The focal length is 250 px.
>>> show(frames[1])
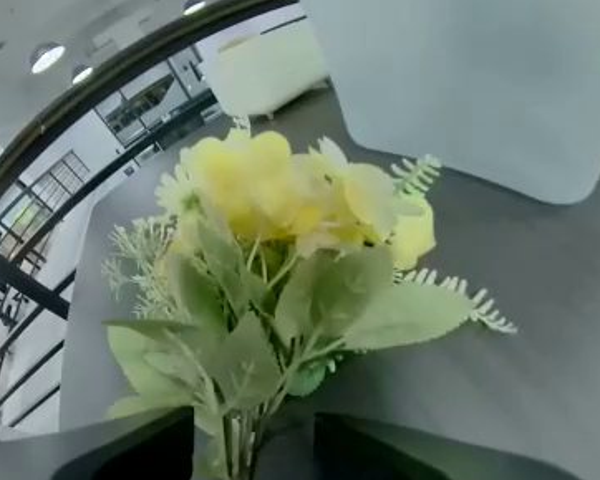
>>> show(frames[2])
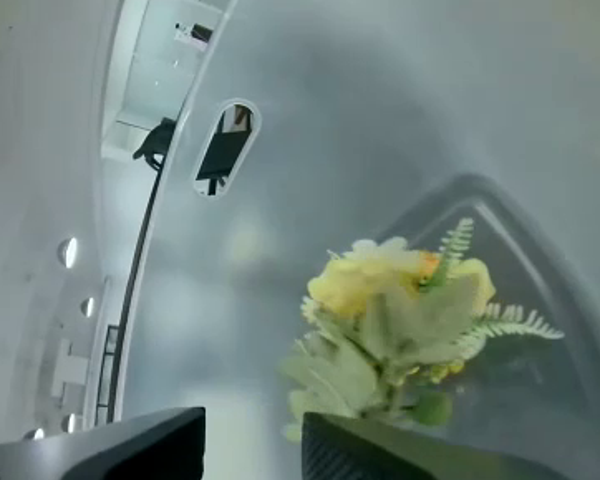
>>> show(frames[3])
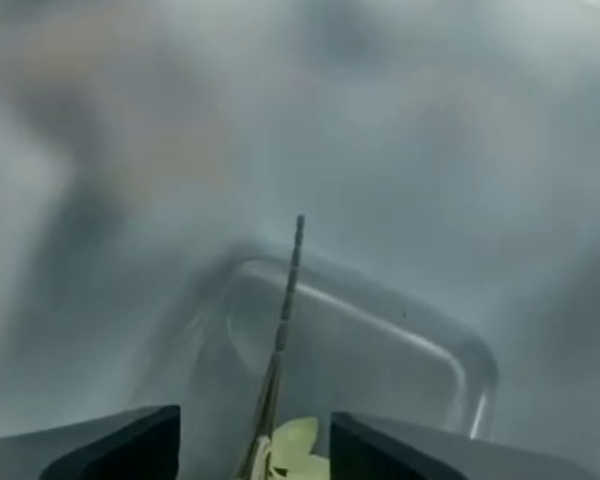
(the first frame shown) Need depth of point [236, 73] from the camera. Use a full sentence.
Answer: From the look of it, point [236, 73] is 35.7 cm from the camera.
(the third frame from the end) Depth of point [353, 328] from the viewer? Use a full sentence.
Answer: The distance between the lens and point [353, 328] is 8.8 cm.
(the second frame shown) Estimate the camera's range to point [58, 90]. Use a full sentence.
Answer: Looking through the camera, point [58, 90] is about 215.1 cm away.
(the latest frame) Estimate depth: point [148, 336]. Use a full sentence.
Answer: From where the picture was taken, point [148, 336] is about 17.3 cm away.
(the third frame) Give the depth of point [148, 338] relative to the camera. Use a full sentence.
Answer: The camera sees point [148, 338] at a depth of 17.3 cm.
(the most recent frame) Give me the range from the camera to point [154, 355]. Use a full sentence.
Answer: The camera depth at point [154, 355] is 16.7 cm.
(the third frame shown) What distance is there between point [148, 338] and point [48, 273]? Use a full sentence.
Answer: Point [148, 338] and point [48, 273] are 11.9 cm apart.
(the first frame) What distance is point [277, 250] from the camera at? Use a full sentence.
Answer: The distance from the camera to point [277, 250] is 10.0 cm.
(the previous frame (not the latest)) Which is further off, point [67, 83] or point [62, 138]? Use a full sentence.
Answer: Between point [67, 83] and point [62, 138], the more distant from the lens is point [62, 138].
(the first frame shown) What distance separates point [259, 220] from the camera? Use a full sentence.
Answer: Point [259, 220] appears at a camera distance of 9.8 cm.
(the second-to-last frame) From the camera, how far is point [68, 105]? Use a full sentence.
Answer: The camera is separated from point [68, 105] by 235.6 cm.
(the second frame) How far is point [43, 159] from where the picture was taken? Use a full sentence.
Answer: From where the picture was taken, point [43, 159] is about 259.0 cm away.
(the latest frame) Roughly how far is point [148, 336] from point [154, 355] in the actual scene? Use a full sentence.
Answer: The direct distance between point [148, 336] and point [154, 355] works out to 1.7 cm.
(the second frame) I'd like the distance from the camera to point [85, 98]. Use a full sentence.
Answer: The distance between the camera and point [85, 98] comes out to 243.9 cm.
